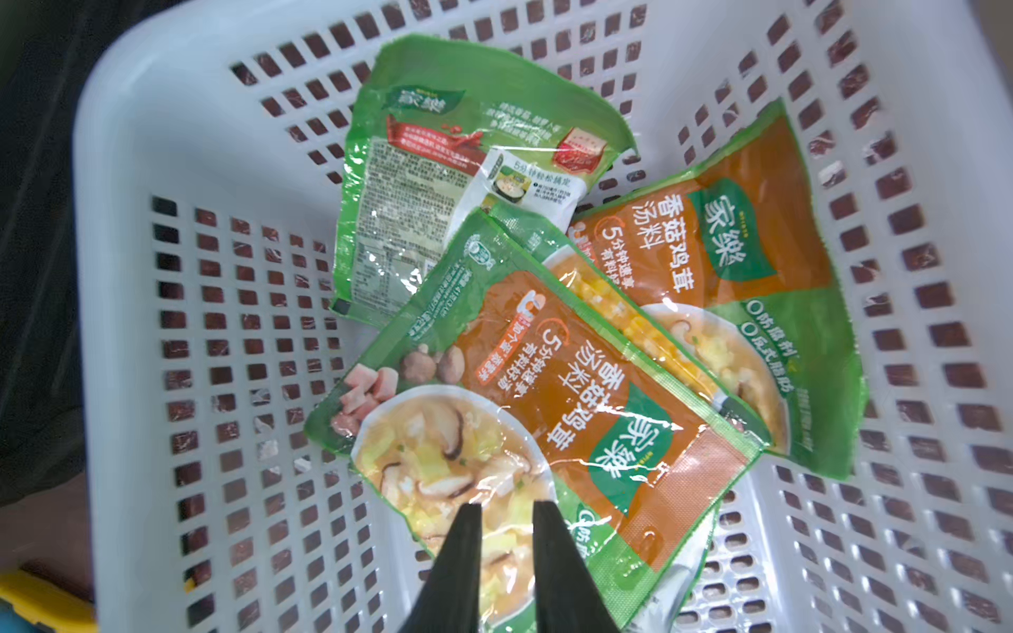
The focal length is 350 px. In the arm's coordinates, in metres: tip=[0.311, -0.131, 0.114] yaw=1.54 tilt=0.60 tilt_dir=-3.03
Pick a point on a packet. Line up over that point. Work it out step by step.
Packet: at (501, 403)
Going straight down, the gripper lands at: (519, 460)
Error right in the image ≈ -0.008 m
Error up in the image ≈ 0.022 m
Image right, in the arm's axes = (cos(yaw), sin(yaw)) = (cos(1.54), sin(1.54)) = (0.031, 1.000)
Image up, in the arm's axes = (-sin(yaw), cos(yaw)) = (-1.000, 0.031)
Move = error right * image right + error up * image up = -0.008 * (0.031, 1.000) + 0.022 * (-1.000, 0.031) = (-0.022, -0.007) m
Target = tip + move = (0.311, -0.131) + (-0.022, -0.007) = (0.289, -0.138) m
Length of the move = sqrt((-0.022)^2 + (-0.007)^2) = 0.023 m
Already lined up (within 0.02 m)? 0.023 >= 0.02, so no
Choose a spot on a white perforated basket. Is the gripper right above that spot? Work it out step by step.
White perforated basket: at (209, 135)
Going straight down, the gripper lands at: (519, 460)
Error right in the image ≈ -0.126 m
Error up in the image ≈ 0.126 m
Image right, in the arm's axes = (cos(yaw), sin(yaw)) = (cos(1.54), sin(1.54)) = (0.031, 1.000)
Image up, in the arm's axes = (-sin(yaw), cos(yaw)) = (-1.000, 0.031)
Move = error right * image right + error up * image up = -0.126 * (0.031, 1.000) + 0.126 * (-1.000, 0.031) = (-0.130, -0.122) m
Target = tip + move = (0.311, -0.131) + (-0.130, -0.122) = (0.181, -0.253) m
Length of the move = sqrt((-0.130)^2 + (-0.122)^2) = 0.178 m
Lined up (within 0.02 m)? 0.178 >= 0.02, so no
